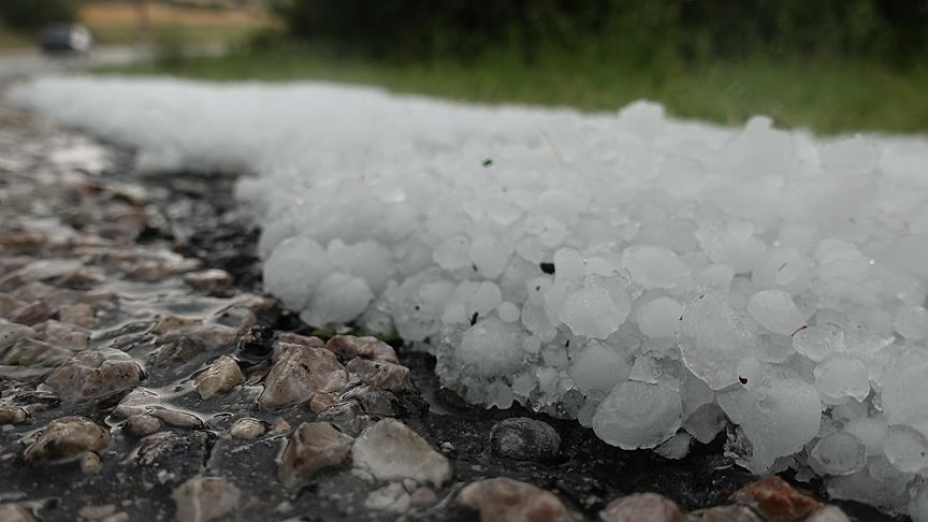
In this image, the depth of the pebble at (399,454) is roughly 0.120 m.
The real-world distance between pixel (826,194) and the small rock at (95,375) is approximately 0.124 m.
Along the camera's viewing axis, pixel (889,255) is 0.149 m out.
The z-distance from the camera to the small rock at (95,375) is 0.136 m.
